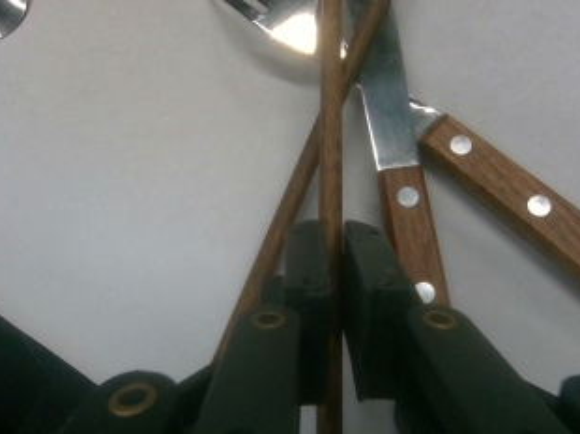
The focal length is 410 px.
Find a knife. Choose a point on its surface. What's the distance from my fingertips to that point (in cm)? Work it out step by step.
Where the fingertips would meet: at (327, 248), depth ≈ 11.2 cm
Knife: at (382, 75), depth ≈ 12.7 cm
Ahead = object depth - fingertip depth = 12.7 - 11.2 = 1.5 cm
Right of the fingertips ≈ 1.9 cm
Down from the fingertips ≈ -5.3 cm
Straight-line distance = √(ahead² + right² + down²) = √(1.5² + 1.9² + (-5.3)²) = 5.8 cm
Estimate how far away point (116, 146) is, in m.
0.150
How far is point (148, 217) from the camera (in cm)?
14.1
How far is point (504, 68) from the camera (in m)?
0.131
